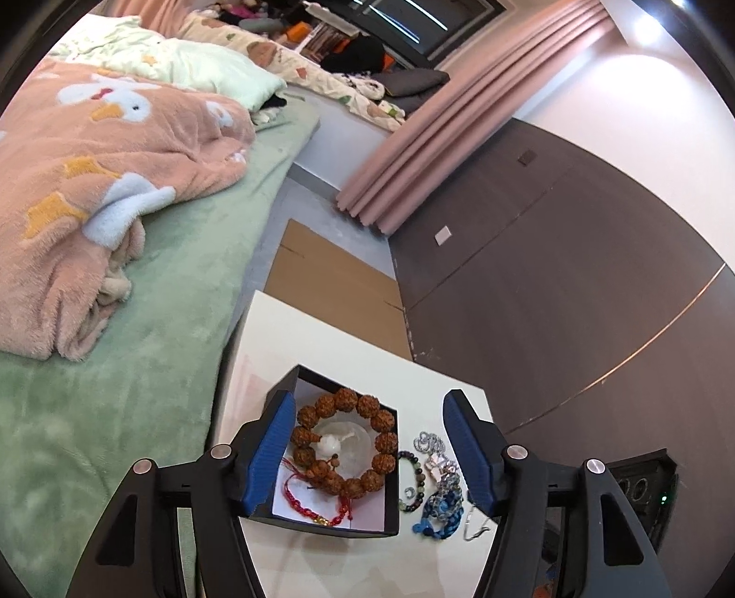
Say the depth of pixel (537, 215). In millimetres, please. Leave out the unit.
985
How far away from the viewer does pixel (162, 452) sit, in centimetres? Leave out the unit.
14.6
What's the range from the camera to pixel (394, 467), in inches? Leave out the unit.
8.0
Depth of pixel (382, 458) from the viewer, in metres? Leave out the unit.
0.205
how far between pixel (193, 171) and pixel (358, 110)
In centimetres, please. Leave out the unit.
135.9
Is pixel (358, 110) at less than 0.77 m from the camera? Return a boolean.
false
